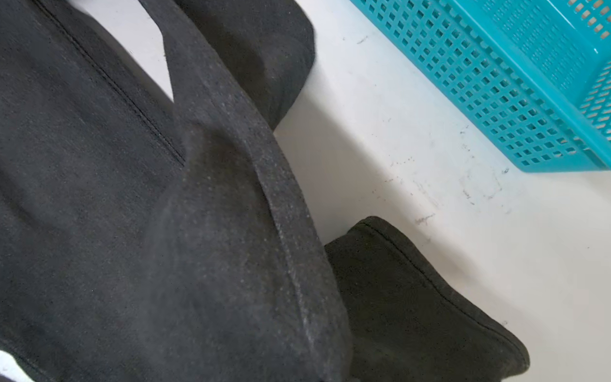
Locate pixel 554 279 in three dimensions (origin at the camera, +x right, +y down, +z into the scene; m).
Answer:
(0.246, 0.082, 0.296)

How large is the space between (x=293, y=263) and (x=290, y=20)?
258mm

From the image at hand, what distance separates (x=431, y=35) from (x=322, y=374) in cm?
26.8

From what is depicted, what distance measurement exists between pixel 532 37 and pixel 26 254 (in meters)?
0.50

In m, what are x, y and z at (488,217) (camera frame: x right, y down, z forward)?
(0.177, 0.024, 0.299)

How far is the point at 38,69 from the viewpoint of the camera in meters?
0.24

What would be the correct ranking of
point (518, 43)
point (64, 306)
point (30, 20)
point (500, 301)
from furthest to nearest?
point (518, 43), point (500, 301), point (30, 20), point (64, 306)

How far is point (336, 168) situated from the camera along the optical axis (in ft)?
0.93

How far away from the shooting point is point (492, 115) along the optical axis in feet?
0.93

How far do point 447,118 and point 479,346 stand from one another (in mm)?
201

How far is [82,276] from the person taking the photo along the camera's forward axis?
22.1 cm

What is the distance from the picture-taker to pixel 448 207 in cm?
29.4

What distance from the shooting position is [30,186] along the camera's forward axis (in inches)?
9.00

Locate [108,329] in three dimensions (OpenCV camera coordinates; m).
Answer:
(-0.126, 0.085, 0.217)

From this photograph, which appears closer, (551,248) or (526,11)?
(551,248)

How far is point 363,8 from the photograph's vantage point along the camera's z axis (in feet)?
1.04

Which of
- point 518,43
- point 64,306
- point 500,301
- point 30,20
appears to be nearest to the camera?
point 64,306

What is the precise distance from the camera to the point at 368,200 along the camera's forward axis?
0.28 meters

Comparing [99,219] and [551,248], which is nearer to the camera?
[99,219]

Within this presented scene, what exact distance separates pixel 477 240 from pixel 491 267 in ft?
0.09

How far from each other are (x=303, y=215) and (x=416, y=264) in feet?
0.54

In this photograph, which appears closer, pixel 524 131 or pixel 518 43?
pixel 524 131

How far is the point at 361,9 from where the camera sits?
31.8 cm
